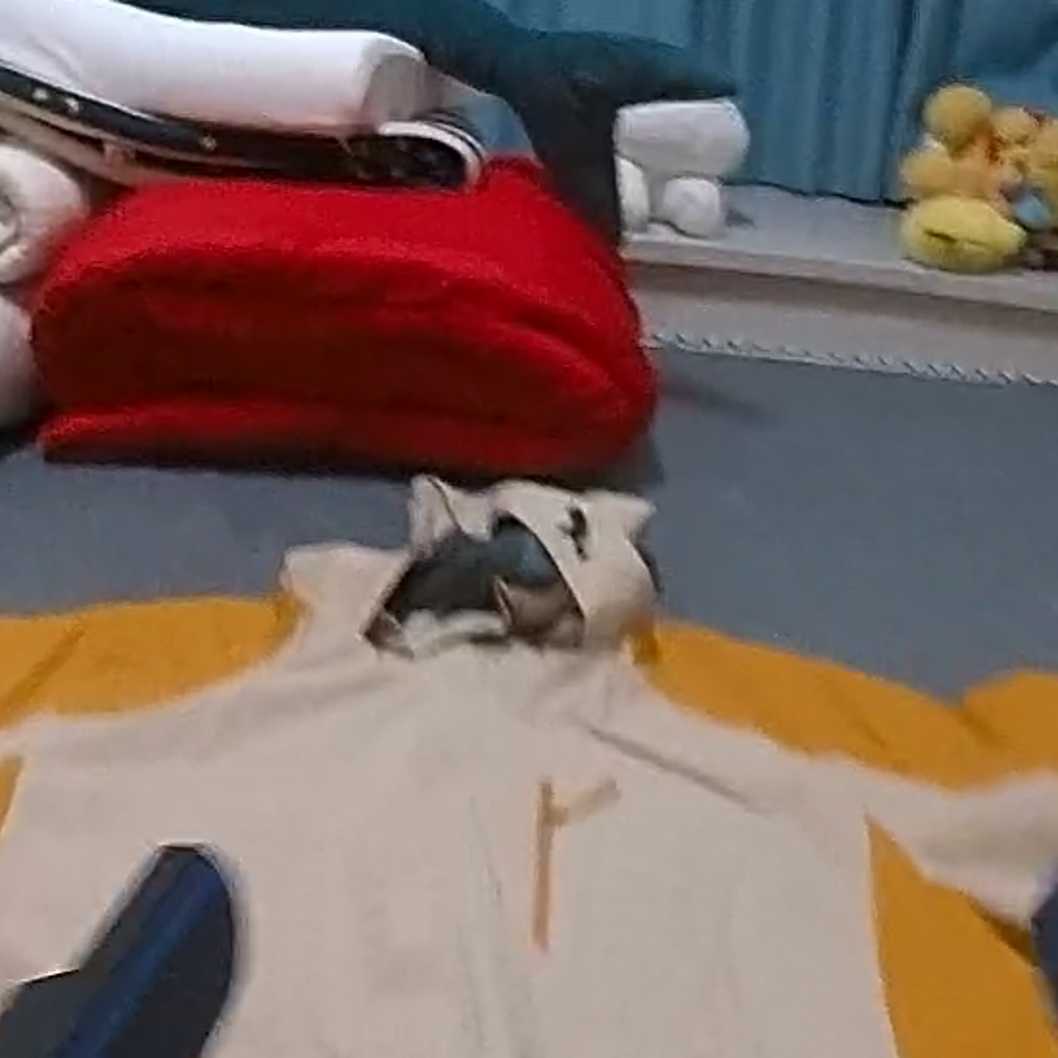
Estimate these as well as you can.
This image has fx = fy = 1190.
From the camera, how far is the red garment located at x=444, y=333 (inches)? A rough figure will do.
38 in
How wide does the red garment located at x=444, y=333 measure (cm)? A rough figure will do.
24 cm
